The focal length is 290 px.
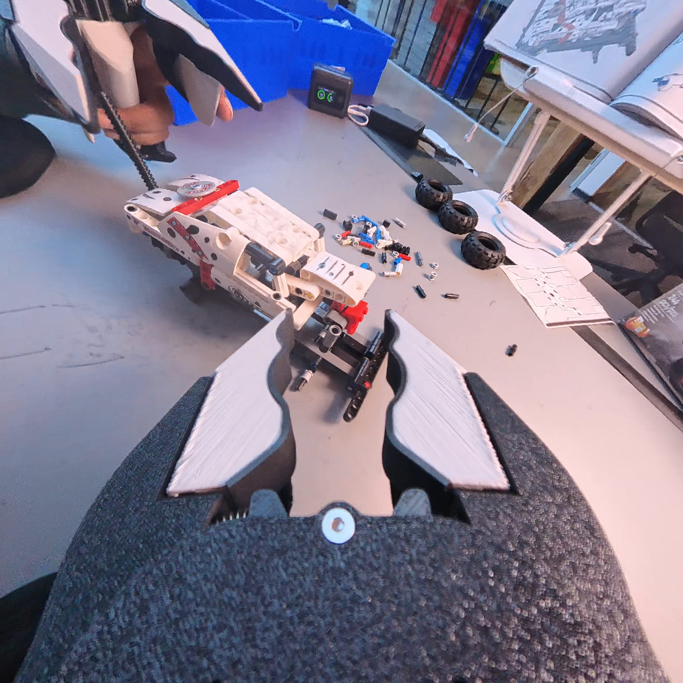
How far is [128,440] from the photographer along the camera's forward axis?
0.17 m

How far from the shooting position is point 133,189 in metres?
0.29

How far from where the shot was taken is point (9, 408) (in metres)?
0.16

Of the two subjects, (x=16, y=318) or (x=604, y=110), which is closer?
(x=16, y=318)

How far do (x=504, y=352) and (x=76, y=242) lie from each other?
0.40 metres

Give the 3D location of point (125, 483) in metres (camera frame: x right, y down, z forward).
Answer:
(-0.047, 0.031, 0.062)

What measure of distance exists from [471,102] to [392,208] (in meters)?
5.09

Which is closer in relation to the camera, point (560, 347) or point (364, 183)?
point (560, 347)

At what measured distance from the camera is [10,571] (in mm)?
126

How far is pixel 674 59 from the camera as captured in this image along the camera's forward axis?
26.3 centimetres

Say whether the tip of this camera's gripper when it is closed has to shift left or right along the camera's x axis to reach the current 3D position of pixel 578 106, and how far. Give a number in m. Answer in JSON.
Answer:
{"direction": "right", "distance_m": 0.260}

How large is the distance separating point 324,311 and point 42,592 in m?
0.18

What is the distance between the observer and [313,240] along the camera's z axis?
188 millimetres

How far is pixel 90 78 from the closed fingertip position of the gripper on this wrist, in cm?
24.6

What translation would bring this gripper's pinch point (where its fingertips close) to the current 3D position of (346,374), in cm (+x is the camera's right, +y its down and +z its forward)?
(0.4, 4.1, 7.6)

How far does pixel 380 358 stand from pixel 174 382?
14.9 centimetres

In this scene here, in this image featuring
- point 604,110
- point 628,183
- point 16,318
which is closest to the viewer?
point 16,318

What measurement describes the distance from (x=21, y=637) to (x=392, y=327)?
0.594 feet

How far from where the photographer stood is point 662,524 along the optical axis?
226 mm

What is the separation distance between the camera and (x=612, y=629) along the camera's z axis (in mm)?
43

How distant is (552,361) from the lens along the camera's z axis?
304 mm

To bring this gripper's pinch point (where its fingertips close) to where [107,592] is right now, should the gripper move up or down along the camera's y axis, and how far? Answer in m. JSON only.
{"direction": "down", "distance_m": 0.055}

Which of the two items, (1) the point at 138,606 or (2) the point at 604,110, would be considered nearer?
(1) the point at 138,606

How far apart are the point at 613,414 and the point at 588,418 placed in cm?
3.7

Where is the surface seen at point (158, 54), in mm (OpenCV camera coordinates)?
(-137, -215, 215)

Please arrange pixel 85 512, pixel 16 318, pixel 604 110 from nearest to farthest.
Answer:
1. pixel 85 512
2. pixel 16 318
3. pixel 604 110

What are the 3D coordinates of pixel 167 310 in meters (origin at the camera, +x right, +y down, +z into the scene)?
(-0.133, -0.024, 0.220)
